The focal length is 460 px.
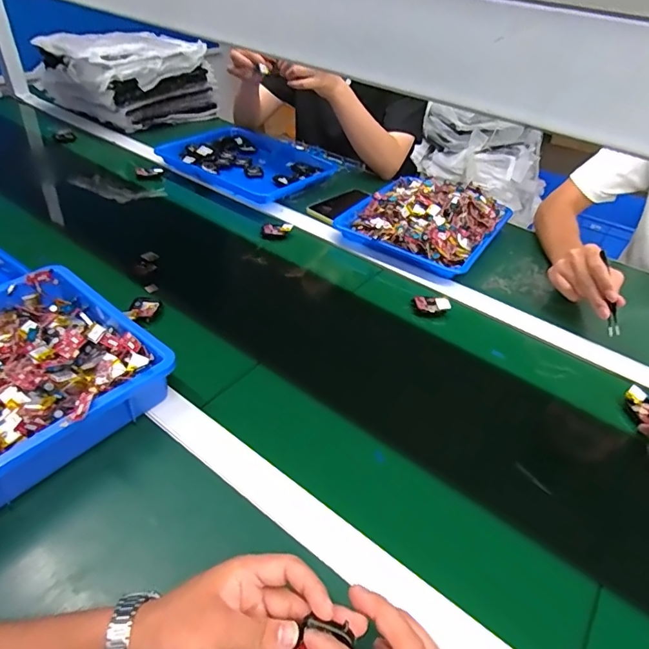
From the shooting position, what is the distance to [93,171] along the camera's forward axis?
1130 millimetres

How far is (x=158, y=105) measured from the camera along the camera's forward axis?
108.9 cm

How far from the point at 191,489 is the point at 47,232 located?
1319mm

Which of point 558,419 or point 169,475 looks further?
point 558,419

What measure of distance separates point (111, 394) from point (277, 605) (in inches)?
9.33

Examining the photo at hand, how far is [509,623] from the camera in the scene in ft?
1.322

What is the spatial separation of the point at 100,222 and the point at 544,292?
4.544 ft

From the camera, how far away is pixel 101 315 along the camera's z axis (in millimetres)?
559

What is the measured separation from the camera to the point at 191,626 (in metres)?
0.292

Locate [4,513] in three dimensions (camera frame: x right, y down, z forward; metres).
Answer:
(-0.279, 0.165, 0.406)

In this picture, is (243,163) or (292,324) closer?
(243,163)

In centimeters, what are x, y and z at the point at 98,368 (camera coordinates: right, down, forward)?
(-22.9, 4.4, 47.1)

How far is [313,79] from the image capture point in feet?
2.762

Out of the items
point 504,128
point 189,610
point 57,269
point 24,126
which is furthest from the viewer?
point 504,128

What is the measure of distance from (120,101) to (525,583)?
1.127 meters

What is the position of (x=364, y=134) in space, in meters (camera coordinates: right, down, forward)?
(0.081, -0.387, 0.945)

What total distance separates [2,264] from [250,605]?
60.0 cm

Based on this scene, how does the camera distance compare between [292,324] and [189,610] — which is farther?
[292,324]

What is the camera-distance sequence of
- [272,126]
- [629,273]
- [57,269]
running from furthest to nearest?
[272,126]
[629,273]
[57,269]

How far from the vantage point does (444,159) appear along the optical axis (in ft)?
4.848

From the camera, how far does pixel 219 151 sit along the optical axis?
37.93 inches

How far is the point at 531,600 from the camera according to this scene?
406 mm

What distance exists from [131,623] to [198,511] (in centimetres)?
11.5
